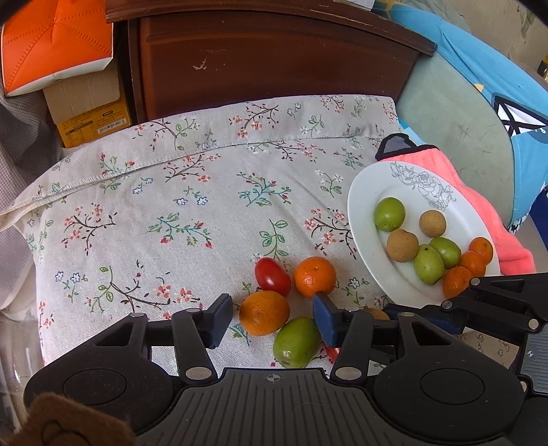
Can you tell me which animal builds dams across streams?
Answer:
The beaver
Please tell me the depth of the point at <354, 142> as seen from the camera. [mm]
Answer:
321
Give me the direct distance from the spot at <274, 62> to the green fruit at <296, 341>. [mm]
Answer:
290
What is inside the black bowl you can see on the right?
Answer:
The bowl is actually white, and it holds small round green, brownish and orange fruit-like items.
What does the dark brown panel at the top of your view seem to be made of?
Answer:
It seems to be made of polished wood.
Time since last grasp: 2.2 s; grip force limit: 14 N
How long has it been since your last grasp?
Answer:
2.2 seconds
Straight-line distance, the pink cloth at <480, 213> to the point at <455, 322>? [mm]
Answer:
219
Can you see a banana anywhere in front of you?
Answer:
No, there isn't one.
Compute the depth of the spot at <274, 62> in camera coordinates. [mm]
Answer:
251
